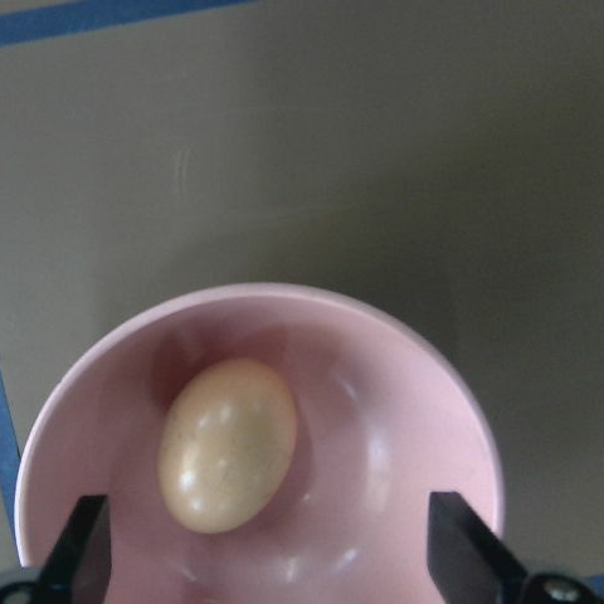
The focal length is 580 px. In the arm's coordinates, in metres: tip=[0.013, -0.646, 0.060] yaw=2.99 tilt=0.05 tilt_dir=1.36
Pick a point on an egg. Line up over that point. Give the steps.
Egg: at (227, 443)
Where the gripper would land: (261, 477)
Error right in the image ≈ -0.011 m
Error up in the image ≈ 0.012 m
Image right, in the arm's axes = (cos(yaw), sin(yaw)) = (cos(2.99), sin(2.99)) = (-0.989, 0.151)
Image up, in the arm's axes = (-sin(yaw), cos(yaw)) = (-0.151, -0.989)
Move = error right · image right + error up · image up = -0.011 · (-0.989, 0.151) + 0.012 · (-0.151, -0.989) = (0.009, -0.014) m
Goal = tip + move = (0.013, -0.646) + (0.009, -0.014) = (0.022, -0.660) m
Distance to move = √(0.009² + (-0.014)²) = 0.017 m
Lined up before moving (within 0.02 m)? 0.017 < 0.02, so yes
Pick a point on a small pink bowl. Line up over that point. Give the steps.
Small pink bowl: at (391, 427)
Where the gripper would land: (261, 477)
Error right in the image ≈ 0.042 m
Error up in the image ≈ 0.014 m
Image right, in the arm's axes = (cos(yaw), sin(yaw)) = (cos(2.99), sin(2.99)) = (-0.989, 0.151)
Image up, in the arm's axes = (-sin(yaw), cos(yaw)) = (-0.151, -0.989)
Move = error right · image right + error up · image up = 0.042 · (-0.989, 0.151) + 0.014 · (-0.151, -0.989) = (-0.044, -0.008) m
Goal = tip + move = (0.013, -0.646) + (-0.044, -0.008) = (-0.031, -0.654) m
Distance to move = √((-0.044)² + (-0.008)²) = 0.045 m
Lined up before moving (within 0.02 m)? 0.045 ≥ 0.02, so no
